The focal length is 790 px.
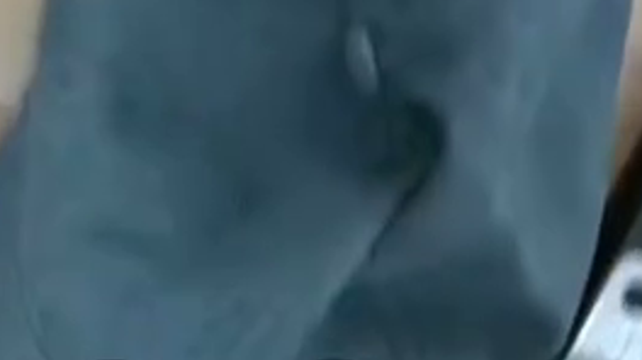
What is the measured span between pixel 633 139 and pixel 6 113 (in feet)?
0.680

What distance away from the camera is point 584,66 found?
22.8cm

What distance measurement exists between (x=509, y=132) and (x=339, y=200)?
4.9 cm

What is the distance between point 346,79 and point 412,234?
48 millimetres

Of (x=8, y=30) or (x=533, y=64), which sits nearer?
(x=533, y=64)

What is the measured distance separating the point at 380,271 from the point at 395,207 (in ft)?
0.063

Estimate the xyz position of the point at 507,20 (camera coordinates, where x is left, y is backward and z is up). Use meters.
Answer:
(-0.044, -0.211, 0.038)

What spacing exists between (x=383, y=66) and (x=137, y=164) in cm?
7.5

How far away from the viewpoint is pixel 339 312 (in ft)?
0.787

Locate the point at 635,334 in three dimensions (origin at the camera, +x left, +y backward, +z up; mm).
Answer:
(-91, -248, -46)

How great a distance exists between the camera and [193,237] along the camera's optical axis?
235 mm

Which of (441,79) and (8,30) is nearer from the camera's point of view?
(441,79)

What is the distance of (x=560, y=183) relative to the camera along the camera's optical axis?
23.1cm

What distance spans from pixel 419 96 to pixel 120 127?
85 millimetres

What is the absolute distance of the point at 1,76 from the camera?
255mm

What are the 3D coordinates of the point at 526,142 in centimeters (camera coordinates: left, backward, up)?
(-5.1, -21.9, 0.9)

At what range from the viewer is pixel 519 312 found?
23.6cm

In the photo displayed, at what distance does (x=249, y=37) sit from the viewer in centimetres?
23.8

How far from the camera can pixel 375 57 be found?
22.6 centimetres

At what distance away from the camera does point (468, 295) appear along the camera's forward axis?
9.18 inches
